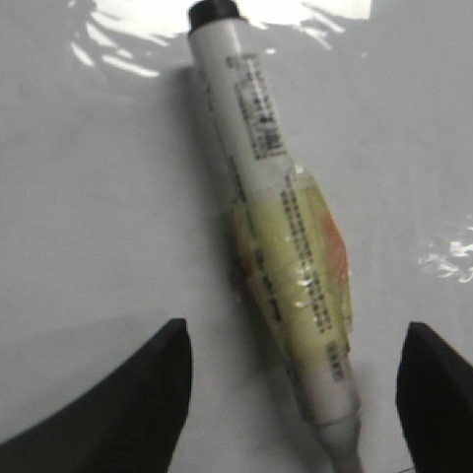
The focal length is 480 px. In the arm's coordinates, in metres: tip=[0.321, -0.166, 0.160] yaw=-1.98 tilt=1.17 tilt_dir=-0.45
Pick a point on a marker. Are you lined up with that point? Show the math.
Marker: pixel (269, 197)
Where the gripper would land if it went straight down: (297, 355)
Error right in the image ≈ -0.011 m
Error up in the image ≈ 0.019 m
Image right, in the arm's axes = (cos(yaw), sin(yaw)) = (cos(-1.98), sin(-1.98)) = (-0.398, -0.917)
Image up, in the arm's axes = (-sin(yaw), cos(yaw)) = (0.917, -0.398)
Move = error right · image right + error up · image up = -0.011 · (-0.398, -0.917) + 0.019 · (0.917, -0.398) = (0.022, 0.003) m
New position = tip + move = (0.321, -0.166) + (0.022, 0.003) = (0.343, -0.163) m
Length of the move = √(0.022² + 0.003²) = 0.022 m
Lined up (within 0.02 m)? 0.022 ≥ 0.02, so no
